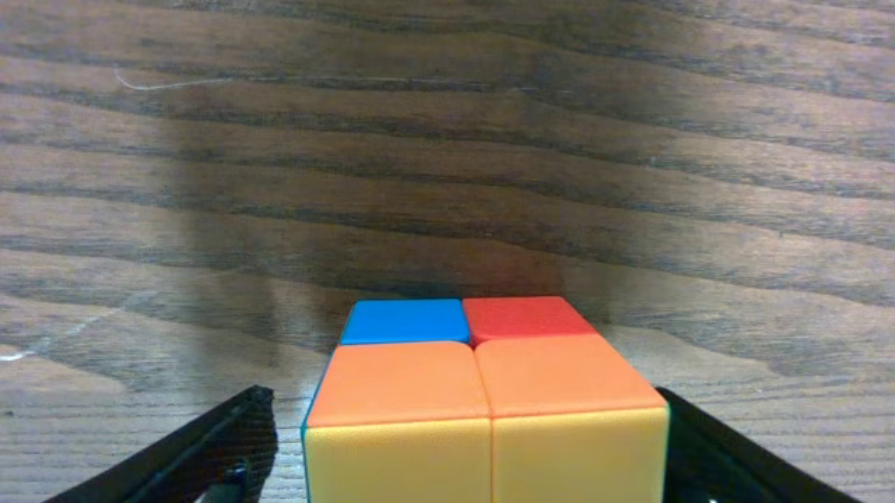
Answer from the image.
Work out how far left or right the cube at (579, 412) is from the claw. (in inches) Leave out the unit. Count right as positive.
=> +0.7
